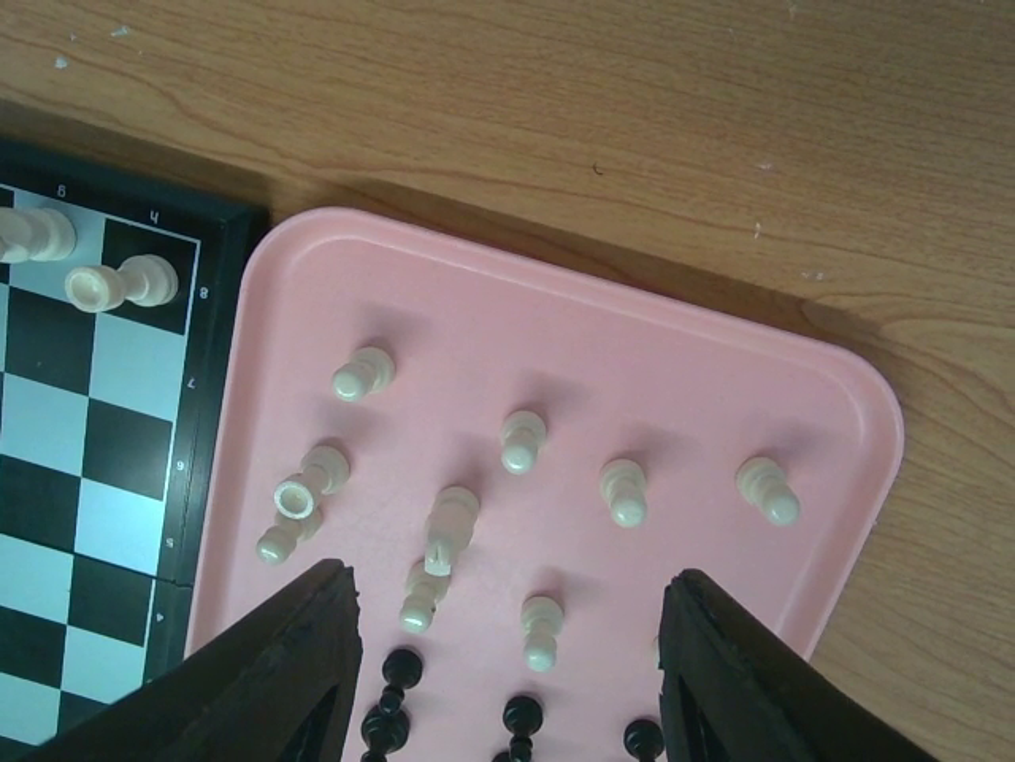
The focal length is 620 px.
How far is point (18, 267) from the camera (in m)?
0.207
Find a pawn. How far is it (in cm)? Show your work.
Location: (146, 281)
Edge pixels: (67, 294), (177, 276)
Size in pixels = sqrt((177 - 67)**2 + (294 - 276)**2) = 111 px
True size ~ 3.3 cm
Depth = focal length * true size / size in pixels = 620 * 3.3 / 111 = 18.4 cm
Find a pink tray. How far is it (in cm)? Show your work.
Location: (689, 389)
Edge pixels: (218, 447), (825, 619)
Size in pixels = sqrt((825 - 218)**2 + (619 - 447)**2) = 631 px
True size ~ 22.0 cm
Depth = focal length * true size / size in pixels = 620 * 22.0 / 631 = 21.6 cm
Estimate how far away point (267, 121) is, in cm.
20.4
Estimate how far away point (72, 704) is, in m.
0.248
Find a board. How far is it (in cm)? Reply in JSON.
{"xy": [111, 396], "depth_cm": 21.5}
